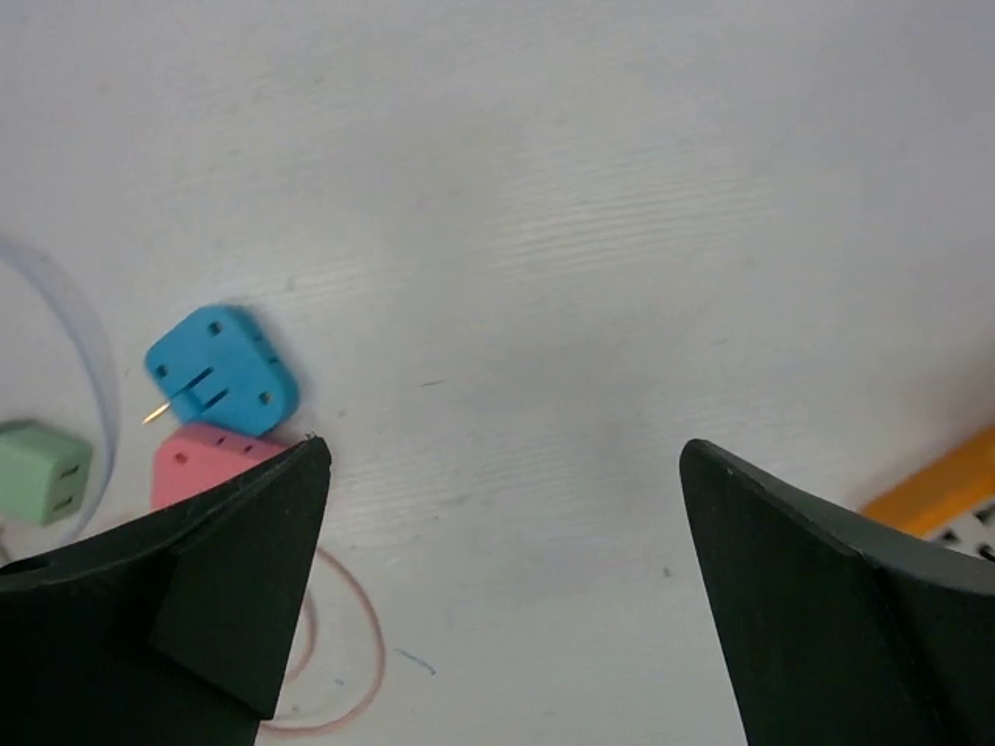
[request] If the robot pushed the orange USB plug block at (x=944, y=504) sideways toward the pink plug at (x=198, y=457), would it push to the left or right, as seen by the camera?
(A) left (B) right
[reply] (A) left
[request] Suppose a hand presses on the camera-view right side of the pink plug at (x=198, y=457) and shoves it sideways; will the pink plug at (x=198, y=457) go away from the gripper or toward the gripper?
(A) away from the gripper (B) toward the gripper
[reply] (A) away from the gripper
